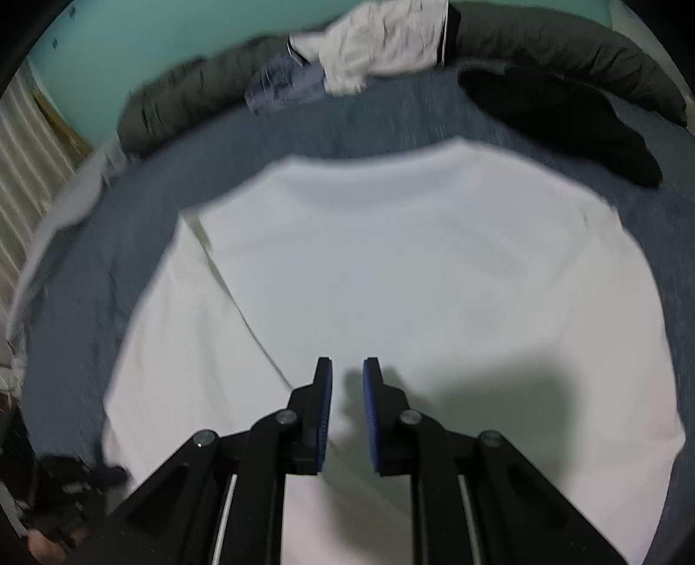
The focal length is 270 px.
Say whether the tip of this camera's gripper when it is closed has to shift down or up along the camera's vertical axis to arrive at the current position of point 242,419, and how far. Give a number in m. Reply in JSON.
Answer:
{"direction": "down", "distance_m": 0.031}

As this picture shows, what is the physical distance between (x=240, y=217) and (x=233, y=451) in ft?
0.713

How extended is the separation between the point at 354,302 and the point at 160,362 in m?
0.155

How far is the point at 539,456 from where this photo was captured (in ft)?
0.277

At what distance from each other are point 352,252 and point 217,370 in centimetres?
11.6

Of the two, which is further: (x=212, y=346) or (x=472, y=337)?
(x=212, y=346)

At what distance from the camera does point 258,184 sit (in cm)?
24.9

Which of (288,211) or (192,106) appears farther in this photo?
(192,106)

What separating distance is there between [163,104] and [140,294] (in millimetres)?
652

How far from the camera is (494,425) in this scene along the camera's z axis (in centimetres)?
10.1

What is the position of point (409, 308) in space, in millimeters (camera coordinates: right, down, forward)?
(34, 5, 141)

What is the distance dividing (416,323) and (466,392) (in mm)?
44

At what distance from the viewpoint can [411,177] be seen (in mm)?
196

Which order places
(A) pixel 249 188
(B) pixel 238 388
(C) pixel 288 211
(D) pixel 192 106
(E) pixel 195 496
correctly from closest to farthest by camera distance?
(E) pixel 195 496 → (B) pixel 238 388 → (C) pixel 288 211 → (A) pixel 249 188 → (D) pixel 192 106

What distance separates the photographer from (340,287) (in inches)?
6.34

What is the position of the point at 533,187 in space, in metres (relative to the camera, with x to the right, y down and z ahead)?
(0.146, -0.088, 0.158)

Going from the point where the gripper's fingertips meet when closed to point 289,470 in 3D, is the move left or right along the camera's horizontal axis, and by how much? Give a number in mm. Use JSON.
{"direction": "left", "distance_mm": 18}

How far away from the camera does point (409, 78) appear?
35.4 centimetres

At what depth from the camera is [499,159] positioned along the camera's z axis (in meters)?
0.180

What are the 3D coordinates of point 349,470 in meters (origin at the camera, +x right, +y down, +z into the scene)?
(0.001, 0.082, 0.110)

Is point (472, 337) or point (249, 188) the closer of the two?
point (472, 337)

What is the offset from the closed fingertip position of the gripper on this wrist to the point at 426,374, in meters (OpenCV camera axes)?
(0.037, 0.000, -0.008)

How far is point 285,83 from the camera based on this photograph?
0.405 metres

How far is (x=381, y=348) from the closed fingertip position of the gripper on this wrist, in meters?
0.021

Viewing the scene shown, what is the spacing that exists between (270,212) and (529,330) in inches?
8.45

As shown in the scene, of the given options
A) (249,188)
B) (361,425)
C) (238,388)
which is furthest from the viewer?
(249,188)

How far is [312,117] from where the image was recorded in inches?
13.17
